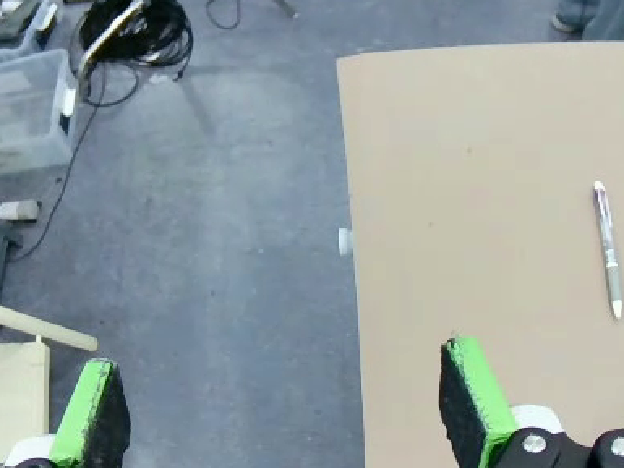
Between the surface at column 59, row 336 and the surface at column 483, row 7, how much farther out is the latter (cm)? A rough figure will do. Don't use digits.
Forty-eight centimetres.
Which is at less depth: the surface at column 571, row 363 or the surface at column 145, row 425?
The surface at column 571, row 363.
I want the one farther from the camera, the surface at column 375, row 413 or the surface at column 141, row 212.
The surface at column 141, row 212.
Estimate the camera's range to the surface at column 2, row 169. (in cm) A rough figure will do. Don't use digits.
One hundred seventy-three centimetres.
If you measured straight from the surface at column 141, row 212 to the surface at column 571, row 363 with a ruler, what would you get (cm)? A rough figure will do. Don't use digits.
One hundred thirty-seven centimetres.
